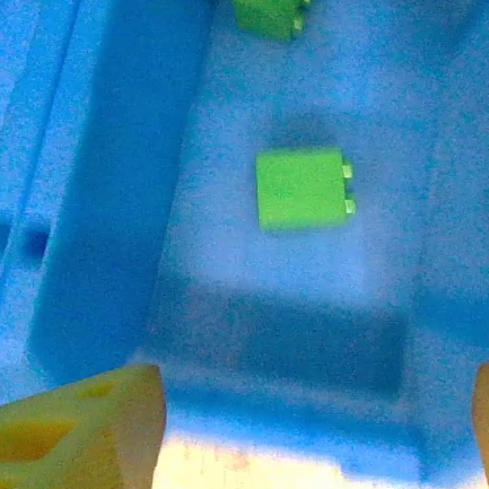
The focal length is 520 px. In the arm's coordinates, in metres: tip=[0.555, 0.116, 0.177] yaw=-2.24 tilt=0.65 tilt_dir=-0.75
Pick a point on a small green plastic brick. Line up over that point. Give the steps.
Small green plastic brick: pixel (301, 183)
Going straight down, the gripper lands at: (299, 332)
Error right in the image: about 0.001 m
Error up in the image: about 0.065 m
Image right, in the arm's axes = (cos(yaw), sin(yaw)) = (cos(-2.24), sin(-2.24)) = (-0.620, -0.784)
Image up, in the arm's axes = (-sin(yaw), cos(yaw)) = (0.784, -0.620)
Move = error right * image right + error up * image up = 0.001 * (-0.620, -0.784) + 0.065 * (0.784, -0.620) = (0.050, -0.041) m
Target = tip + move = (0.555, 0.116) + (0.050, -0.041) = (0.605, 0.075) m
Length of the move = sqrt(0.050^2 + (-0.041)^2) = 0.065 m
Lined up before moving (within 0.02 m)? 0.065 >= 0.02, so no
